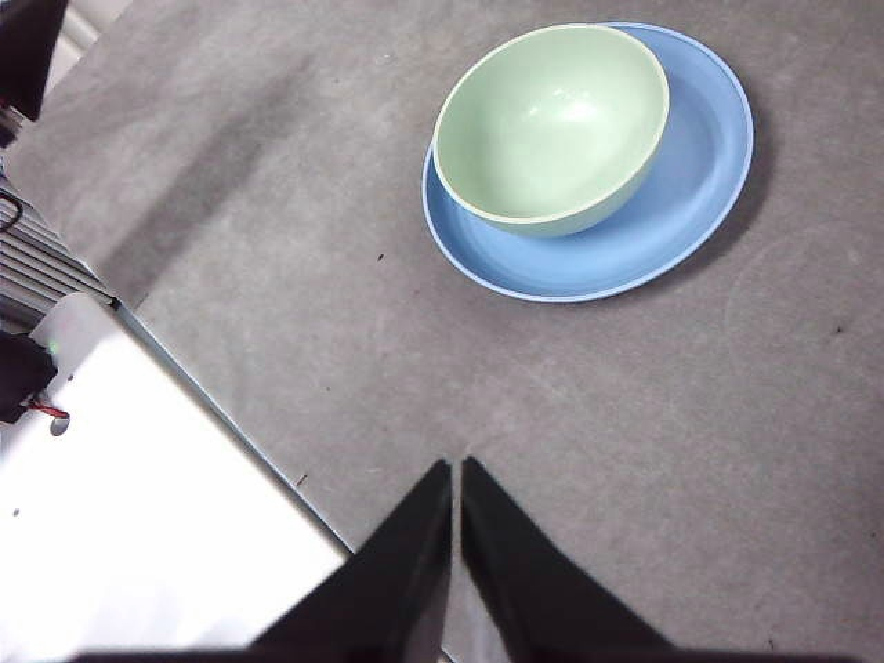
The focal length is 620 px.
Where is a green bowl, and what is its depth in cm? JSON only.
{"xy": [547, 134], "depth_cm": 41.5}
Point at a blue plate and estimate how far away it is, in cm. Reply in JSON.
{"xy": [688, 192], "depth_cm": 37.3}
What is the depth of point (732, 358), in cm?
33.0
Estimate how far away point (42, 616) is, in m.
0.422
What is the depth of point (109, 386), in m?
0.480
